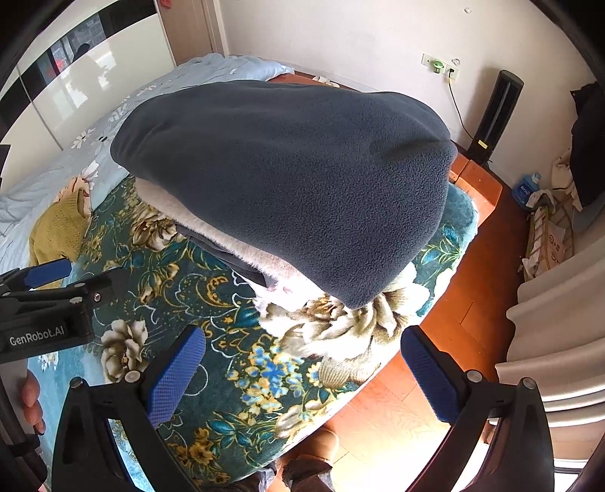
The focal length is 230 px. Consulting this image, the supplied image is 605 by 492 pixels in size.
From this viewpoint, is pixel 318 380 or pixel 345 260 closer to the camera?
pixel 345 260

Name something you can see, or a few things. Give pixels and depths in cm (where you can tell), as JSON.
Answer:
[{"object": "dark blue fleece", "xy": [295, 178], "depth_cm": 15.2}, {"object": "teal floral blanket", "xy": [242, 379], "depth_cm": 31.1}, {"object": "mustard knitted garment", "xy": [57, 231]}, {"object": "blue bottle", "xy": [526, 189]}]

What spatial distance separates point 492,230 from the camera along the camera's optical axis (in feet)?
3.002

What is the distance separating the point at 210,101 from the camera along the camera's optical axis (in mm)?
234

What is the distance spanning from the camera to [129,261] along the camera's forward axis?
1.358ft

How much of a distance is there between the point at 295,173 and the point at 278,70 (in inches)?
36.98

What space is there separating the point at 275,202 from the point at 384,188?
71mm

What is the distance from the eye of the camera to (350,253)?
13.6 cm

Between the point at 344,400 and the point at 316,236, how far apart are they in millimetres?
294

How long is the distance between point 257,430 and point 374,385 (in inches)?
21.07

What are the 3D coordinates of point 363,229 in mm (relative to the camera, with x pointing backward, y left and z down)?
(-133, -36, -17)

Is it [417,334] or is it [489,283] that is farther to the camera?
[489,283]

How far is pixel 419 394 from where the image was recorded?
646mm

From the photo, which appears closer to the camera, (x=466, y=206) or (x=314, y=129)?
(x=314, y=129)

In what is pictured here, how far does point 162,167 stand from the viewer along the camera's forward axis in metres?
0.191

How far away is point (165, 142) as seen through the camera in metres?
0.205

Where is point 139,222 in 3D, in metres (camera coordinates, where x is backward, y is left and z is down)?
(-0.460, 0.397, -0.086)

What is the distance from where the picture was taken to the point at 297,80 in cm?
72.2
